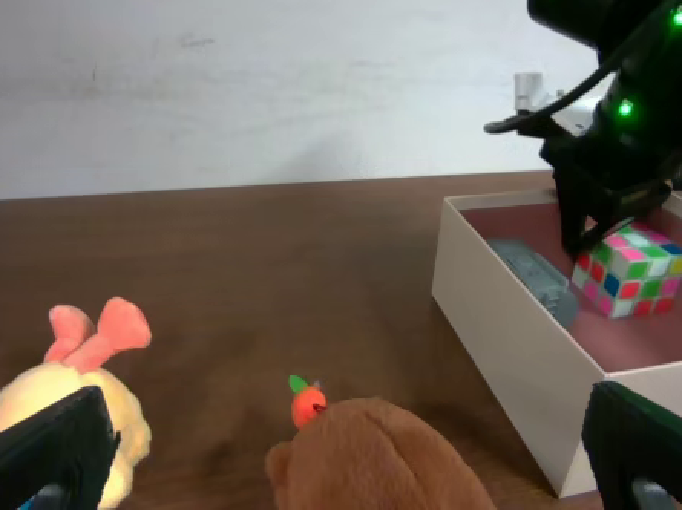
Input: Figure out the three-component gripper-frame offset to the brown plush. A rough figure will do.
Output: right by 1 cm, down by 9 cm and forward by 6 cm
